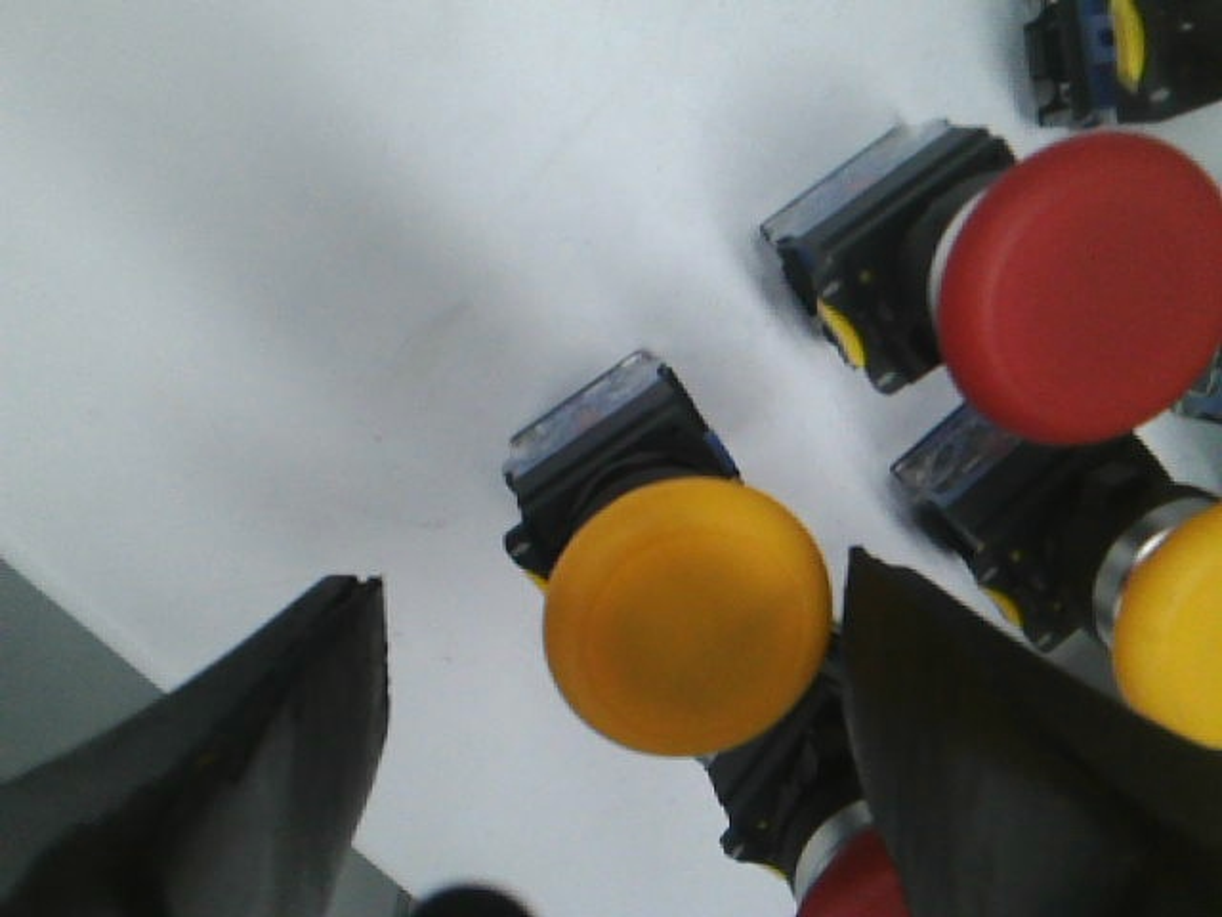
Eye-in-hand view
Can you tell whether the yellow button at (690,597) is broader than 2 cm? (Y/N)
Y
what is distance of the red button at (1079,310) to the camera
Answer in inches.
Depth: 4.6 in.
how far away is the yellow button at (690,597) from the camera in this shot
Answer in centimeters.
12.0 cm, roughly.
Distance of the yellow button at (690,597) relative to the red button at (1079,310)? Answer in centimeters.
Straight line: 6.0 cm.
